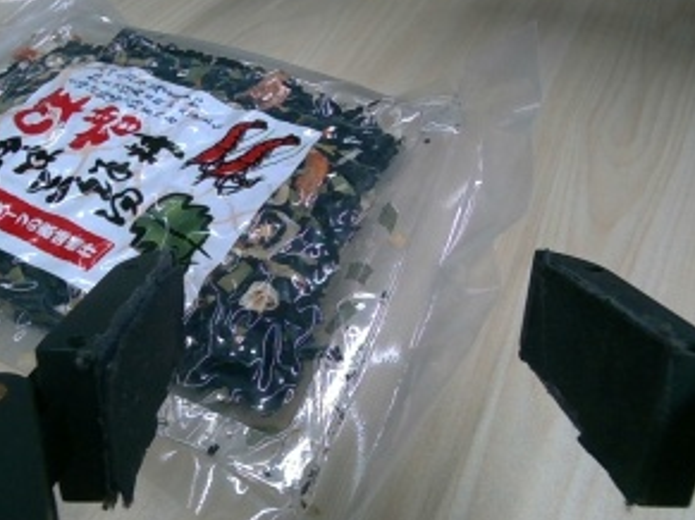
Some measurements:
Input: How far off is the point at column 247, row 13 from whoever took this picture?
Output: 11.0 inches
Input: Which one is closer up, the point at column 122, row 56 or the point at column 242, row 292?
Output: the point at column 242, row 292
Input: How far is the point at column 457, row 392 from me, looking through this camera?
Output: 6.2 inches
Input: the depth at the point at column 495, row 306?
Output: 6.9 inches
